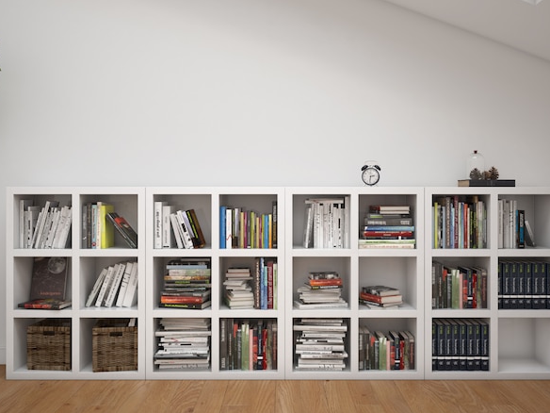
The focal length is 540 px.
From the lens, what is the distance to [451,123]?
3624 mm

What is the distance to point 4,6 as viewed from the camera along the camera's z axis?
3657 millimetres

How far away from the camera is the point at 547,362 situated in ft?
11.3

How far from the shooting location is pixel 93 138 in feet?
12.0

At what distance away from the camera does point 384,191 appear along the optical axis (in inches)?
129

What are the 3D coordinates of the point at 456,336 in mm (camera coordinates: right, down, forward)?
(1108, 792, 3312)

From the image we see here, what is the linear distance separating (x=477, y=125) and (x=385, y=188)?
0.89 meters

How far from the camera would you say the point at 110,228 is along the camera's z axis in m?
3.48

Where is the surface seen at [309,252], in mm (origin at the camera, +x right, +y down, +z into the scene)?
(209, 277, 3299)

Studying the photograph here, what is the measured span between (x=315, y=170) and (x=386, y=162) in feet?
1.55

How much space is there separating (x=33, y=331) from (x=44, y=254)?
1.60 feet

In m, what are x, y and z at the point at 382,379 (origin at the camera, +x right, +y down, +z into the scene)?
(0.65, 1.05, 3.29)

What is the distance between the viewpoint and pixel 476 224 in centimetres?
335

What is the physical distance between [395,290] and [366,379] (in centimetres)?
57

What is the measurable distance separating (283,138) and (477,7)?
141cm

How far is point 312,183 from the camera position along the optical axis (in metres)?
3.61

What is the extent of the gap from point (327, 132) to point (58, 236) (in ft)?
6.03

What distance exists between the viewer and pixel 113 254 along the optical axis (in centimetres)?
332
